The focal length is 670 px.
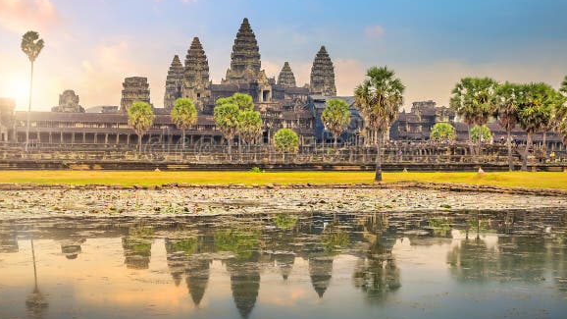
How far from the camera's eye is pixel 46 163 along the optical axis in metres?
71.6

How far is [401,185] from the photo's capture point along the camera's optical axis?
178 feet

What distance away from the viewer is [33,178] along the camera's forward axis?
55.7 meters

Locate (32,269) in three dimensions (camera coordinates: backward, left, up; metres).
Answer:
(-17.02, 6.30, -2.76)

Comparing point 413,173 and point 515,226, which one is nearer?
point 515,226

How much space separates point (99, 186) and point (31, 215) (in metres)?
17.5

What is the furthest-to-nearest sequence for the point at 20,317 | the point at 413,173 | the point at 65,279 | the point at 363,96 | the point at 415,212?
the point at 413,173 → the point at 363,96 → the point at 415,212 → the point at 65,279 → the point at 20,317

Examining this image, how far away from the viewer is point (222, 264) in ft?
58.2

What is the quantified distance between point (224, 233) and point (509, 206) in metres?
19.1

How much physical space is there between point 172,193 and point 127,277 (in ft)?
88.9

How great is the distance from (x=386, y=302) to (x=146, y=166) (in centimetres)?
6308

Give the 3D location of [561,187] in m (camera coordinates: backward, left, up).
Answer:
(-47.47, -19.79, -2.03)

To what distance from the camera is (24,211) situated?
30523 mm

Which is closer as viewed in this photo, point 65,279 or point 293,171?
point 65,279

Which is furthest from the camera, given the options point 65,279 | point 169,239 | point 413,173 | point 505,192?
point 413,173

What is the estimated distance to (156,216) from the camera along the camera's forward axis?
29256 millimetres

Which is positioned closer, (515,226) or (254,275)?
(254,275)

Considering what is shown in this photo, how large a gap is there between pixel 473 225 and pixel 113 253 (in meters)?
15.0

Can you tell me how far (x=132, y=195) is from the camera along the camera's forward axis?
4063 cm

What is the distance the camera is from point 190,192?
144ft

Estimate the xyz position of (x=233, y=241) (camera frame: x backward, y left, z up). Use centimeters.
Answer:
(-2175, 160, -266)

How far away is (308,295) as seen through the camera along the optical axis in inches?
566

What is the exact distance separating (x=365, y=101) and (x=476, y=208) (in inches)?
1145
